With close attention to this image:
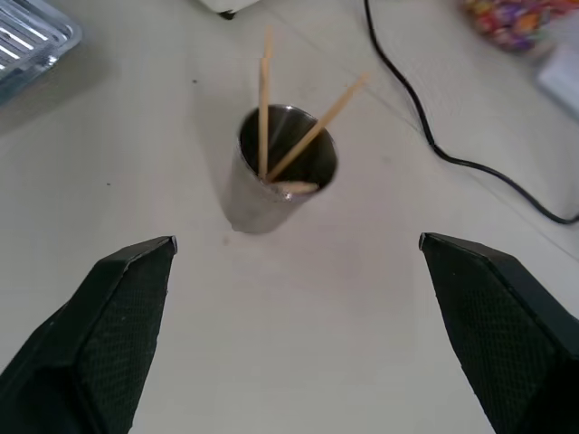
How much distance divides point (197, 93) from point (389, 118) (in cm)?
21.0

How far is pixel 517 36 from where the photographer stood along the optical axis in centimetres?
51.3

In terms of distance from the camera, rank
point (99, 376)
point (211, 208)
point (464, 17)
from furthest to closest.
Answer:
point (464, 17) → point (211, 208) → point (99, 376)

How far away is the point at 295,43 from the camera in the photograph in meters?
0.389

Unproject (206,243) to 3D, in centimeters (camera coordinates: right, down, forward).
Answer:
(-5.9, 2.1, 27.1)

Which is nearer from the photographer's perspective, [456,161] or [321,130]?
[321,130]

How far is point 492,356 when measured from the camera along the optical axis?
0.070 meters

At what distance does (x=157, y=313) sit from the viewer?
0.089 metres

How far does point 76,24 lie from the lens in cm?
30.0

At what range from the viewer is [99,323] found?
6.1 centimetres

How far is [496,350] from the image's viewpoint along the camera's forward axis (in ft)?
0.227

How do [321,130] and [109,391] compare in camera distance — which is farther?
[321,130]

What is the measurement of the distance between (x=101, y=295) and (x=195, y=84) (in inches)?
11.92

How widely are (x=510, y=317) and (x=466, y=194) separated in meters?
0.365

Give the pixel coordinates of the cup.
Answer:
(274,186)

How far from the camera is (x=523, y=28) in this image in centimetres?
50.3

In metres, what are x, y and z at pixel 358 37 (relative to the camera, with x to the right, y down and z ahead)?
(0.089, -0.217, 0.431)

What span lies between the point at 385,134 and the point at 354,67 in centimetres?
9.0
